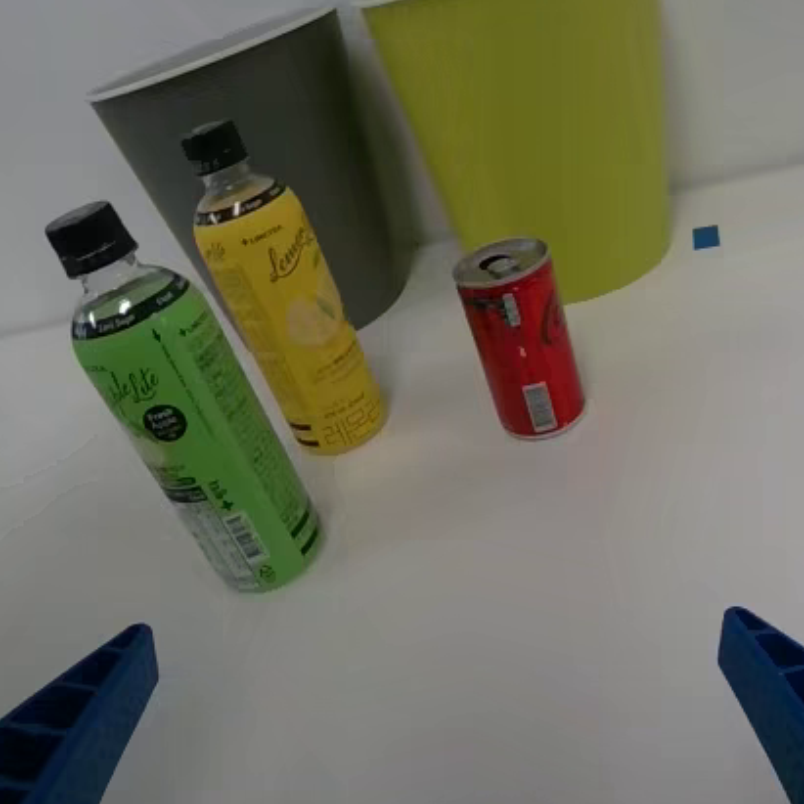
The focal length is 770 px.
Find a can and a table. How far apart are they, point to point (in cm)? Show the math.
Can: pixel (523, 339), depth ≈ 40.6 cm
Table: pixel (558, 726), depth ≈ 29.8 cm
Offset across the image ≈ 16.2 cm
Depth offset = 40.6 − 29.8 = 10.8 cm
Straight-line distance = √(offset across the image² + depth offset²) = √(16.2² + 10.8²) = 19.5 cm
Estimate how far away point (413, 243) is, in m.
0.75
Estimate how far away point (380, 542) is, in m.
0.42
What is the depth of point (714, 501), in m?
0.37
